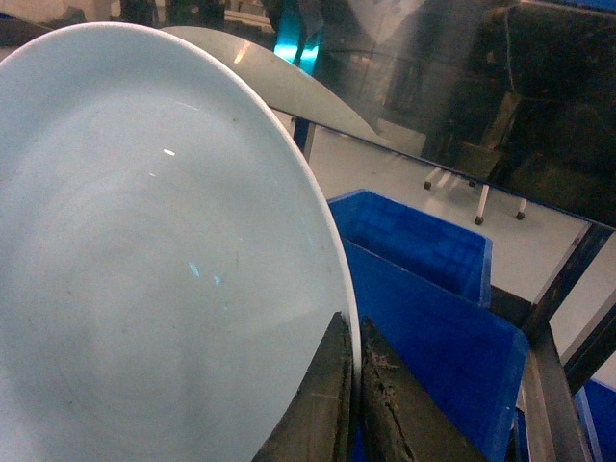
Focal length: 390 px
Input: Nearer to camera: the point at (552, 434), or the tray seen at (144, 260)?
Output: The tray seen at (144, 260)
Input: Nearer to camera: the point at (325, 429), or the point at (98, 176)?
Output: The point at (325, 429)
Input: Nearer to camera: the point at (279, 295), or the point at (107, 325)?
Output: The point at (279, 295)
